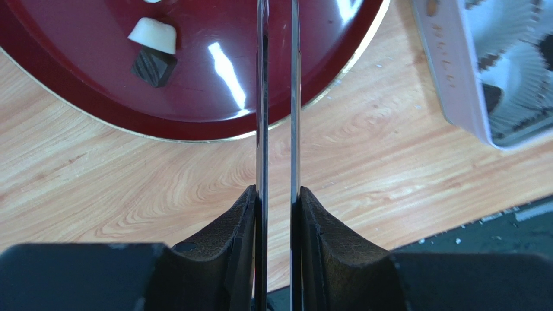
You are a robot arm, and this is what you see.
The lateral offset of the red plate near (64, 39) from the gripper fingertips is 17.1 cm left.
Along where the gripper points, the separation between its tips and the red plate is 12.9 cm.
